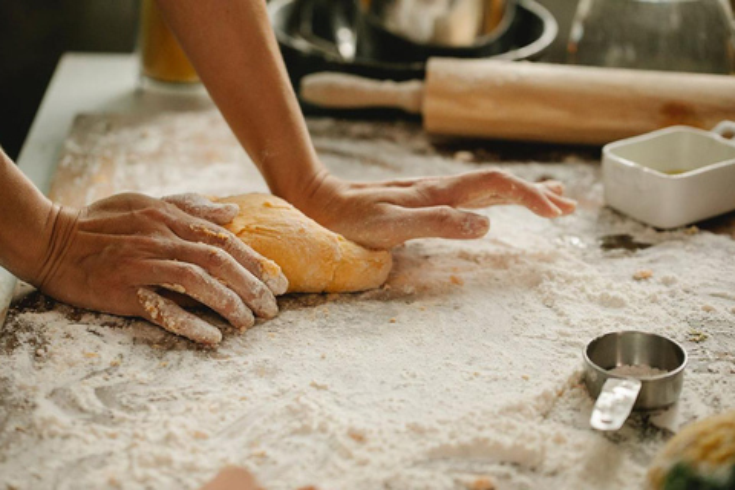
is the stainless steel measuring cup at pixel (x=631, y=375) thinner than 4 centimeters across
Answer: No.
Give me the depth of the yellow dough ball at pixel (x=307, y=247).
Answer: About 82.3 centimeters.
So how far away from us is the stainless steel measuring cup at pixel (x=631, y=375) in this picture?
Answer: The stainless steel measuring cup at pixel (x=631, y=375) sits about 73.5 centimeters away.
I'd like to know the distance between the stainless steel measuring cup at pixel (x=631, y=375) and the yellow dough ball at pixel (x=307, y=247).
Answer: 22.7 centimeters or so.
